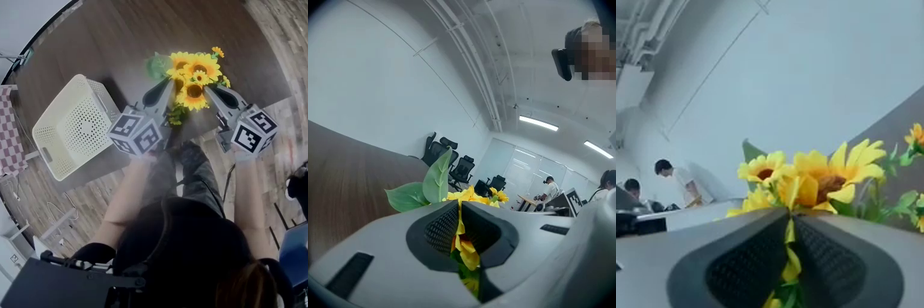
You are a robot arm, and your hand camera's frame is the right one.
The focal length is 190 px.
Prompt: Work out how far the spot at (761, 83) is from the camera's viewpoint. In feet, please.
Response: 6.2 ft

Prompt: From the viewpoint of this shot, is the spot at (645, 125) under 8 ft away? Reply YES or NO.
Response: NO

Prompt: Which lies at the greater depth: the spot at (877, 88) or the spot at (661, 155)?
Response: the spot at (661, 155)

